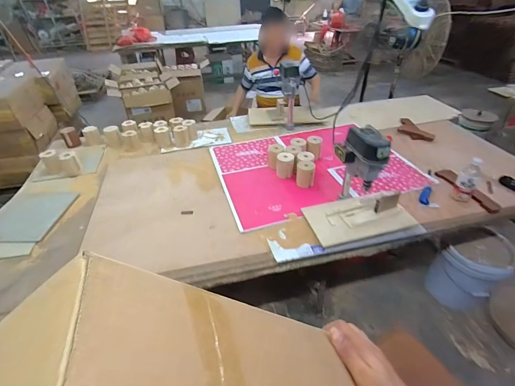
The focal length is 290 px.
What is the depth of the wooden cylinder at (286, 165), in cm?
137.4
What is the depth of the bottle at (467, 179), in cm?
114.7
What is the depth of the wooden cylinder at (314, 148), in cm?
147.6
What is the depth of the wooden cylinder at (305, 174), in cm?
132.3
